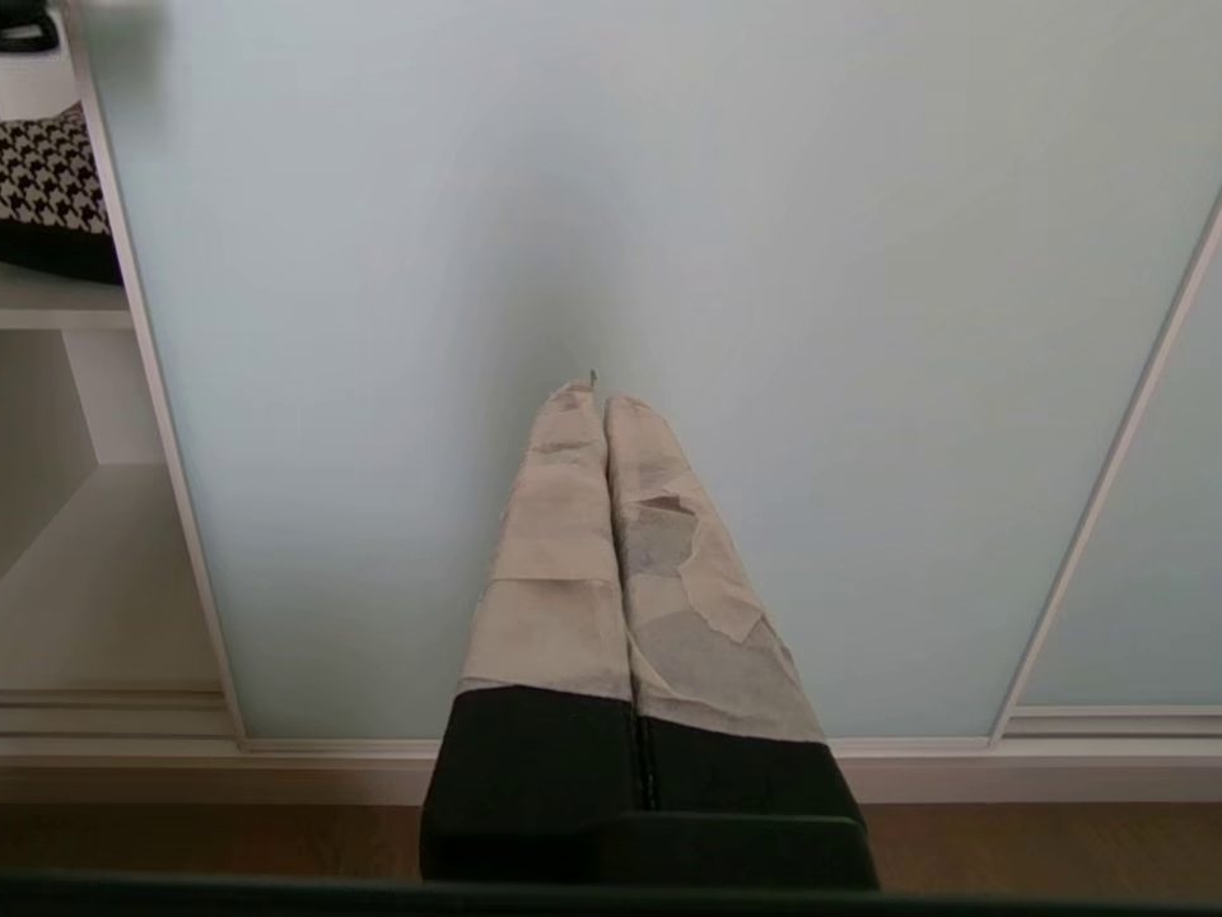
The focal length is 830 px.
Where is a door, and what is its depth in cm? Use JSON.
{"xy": [595, 191], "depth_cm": 57.0}
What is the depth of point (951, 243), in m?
0.582
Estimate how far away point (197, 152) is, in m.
0.556
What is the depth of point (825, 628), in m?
0.770
